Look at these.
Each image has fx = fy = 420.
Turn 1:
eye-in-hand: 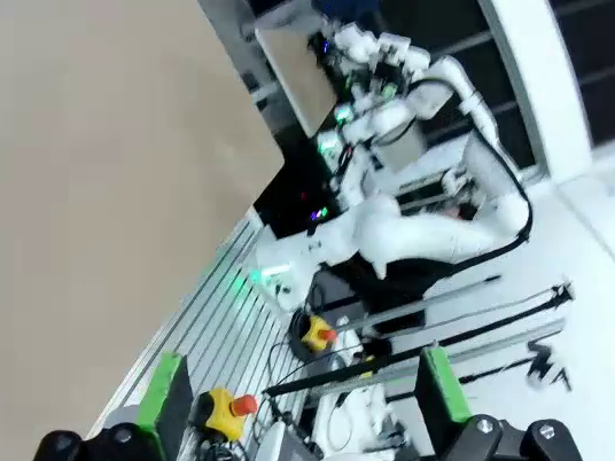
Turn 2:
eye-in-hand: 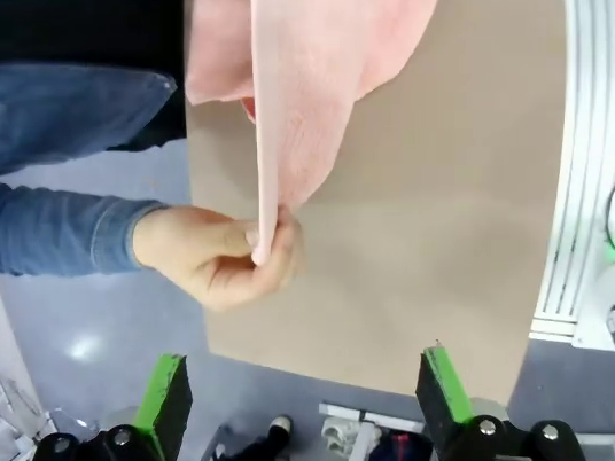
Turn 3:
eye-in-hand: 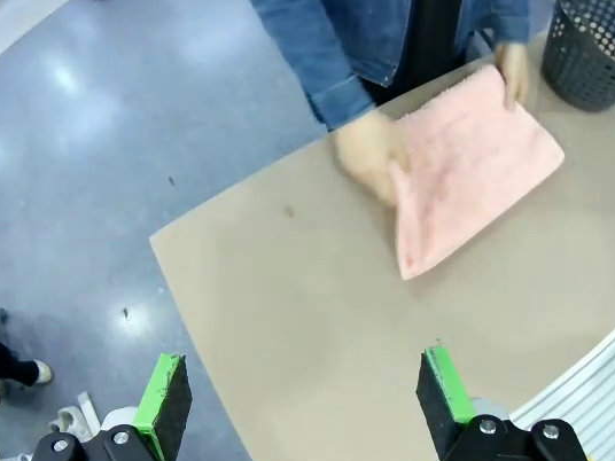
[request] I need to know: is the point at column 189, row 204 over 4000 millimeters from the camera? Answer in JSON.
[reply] {"answer": false}
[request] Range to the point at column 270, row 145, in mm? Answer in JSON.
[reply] {"answer_mm": 1799}
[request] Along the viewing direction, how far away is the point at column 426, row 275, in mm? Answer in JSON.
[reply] {"answer_mm": 672}
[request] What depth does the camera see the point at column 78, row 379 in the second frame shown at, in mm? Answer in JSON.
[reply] {"answer_mm": 2647}
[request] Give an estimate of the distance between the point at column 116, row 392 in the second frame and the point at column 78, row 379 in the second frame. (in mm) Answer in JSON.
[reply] {"answer_mm": 418}
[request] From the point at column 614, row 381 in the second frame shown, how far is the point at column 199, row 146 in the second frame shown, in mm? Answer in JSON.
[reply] {"answer_mm": 2019}
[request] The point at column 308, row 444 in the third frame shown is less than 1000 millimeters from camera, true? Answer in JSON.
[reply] {"answer": true}
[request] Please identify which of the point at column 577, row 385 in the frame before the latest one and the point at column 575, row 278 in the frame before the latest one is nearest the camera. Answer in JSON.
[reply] {"answer": "point at column 575, row 278 in the frame before the latest one"}
